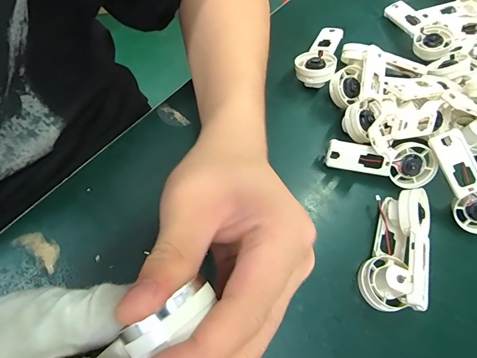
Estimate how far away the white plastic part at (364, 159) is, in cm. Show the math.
Opposite edges: (324, 162), (438, 166)
True size ≈ 10.2 cm
Size in the image = √((438 - 324)² + (166 - 162)²) = 114 px
Focal length ≈ 330 px
Depth = focal length · true size / size in the image = 330 · 10.2 / 114 = 29.5 cm
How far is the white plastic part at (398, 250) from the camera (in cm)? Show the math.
Opposite edges: (402, 190), (399, 310)
True size ≈ 9.3 cm
Size in the image = √((402 - 399)² + (310 - 190)²) = 120 px
Depth = focal length · true size / size in the image = 330 · 9.3 / 120 = 25.6 cm
